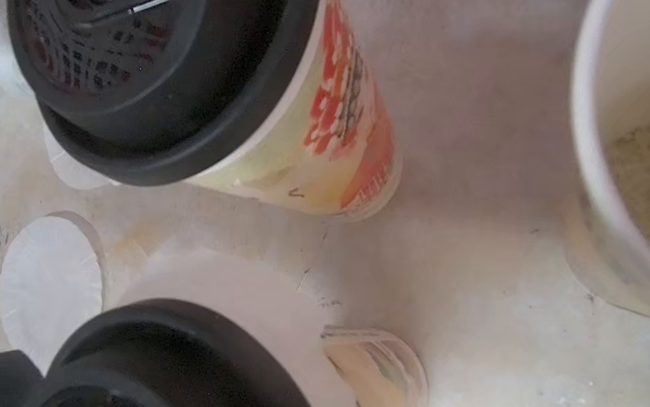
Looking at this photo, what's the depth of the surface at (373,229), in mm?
approx. 268 mm

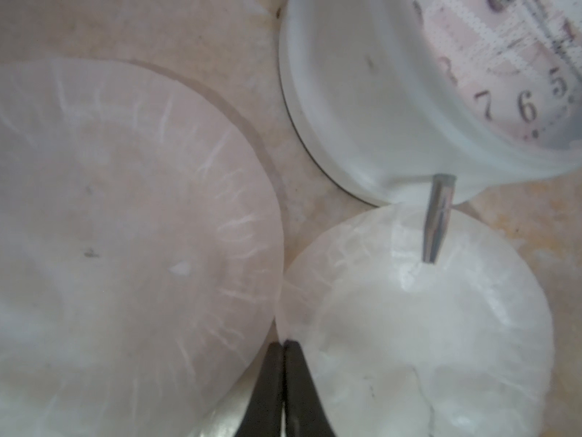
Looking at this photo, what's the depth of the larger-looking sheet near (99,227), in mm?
approx. 79 mm

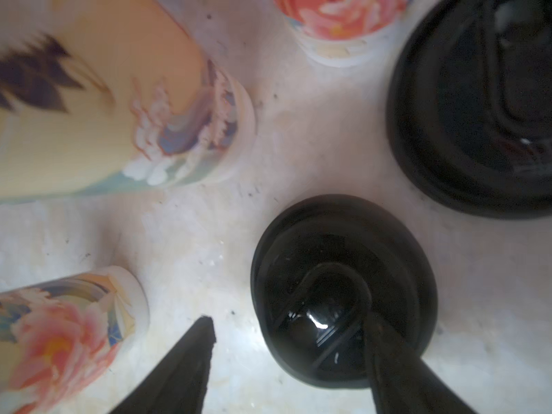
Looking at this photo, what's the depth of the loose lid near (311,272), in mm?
approx. 101 mm

